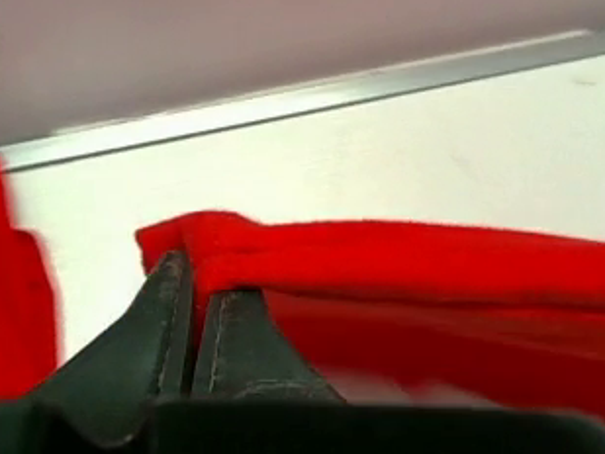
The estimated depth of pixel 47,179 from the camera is 581mm.
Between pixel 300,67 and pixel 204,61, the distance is 86mm.
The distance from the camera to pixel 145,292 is 121mm.
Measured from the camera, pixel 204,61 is 563mm away.
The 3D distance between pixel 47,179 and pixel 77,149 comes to 33mm.
